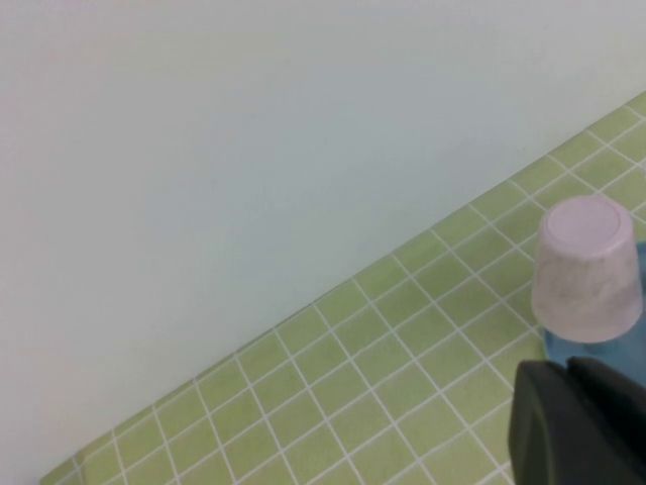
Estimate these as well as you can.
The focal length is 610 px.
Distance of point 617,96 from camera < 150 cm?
yes
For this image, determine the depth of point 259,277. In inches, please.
20.8 in
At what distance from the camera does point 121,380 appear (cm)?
52.4 cm
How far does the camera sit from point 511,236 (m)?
0.574 m
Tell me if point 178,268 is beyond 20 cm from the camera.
yes
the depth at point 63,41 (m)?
0.345 m
